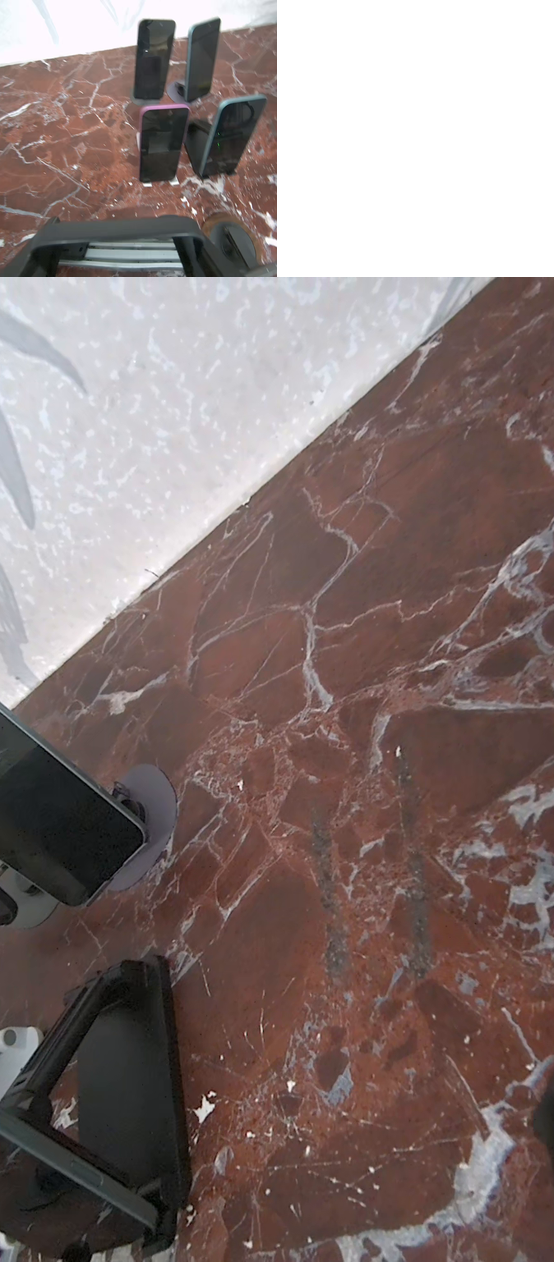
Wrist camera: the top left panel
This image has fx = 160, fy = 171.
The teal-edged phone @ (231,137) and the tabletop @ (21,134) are 44.2 cm apart.
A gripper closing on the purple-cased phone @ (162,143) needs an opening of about 7.2 cm.
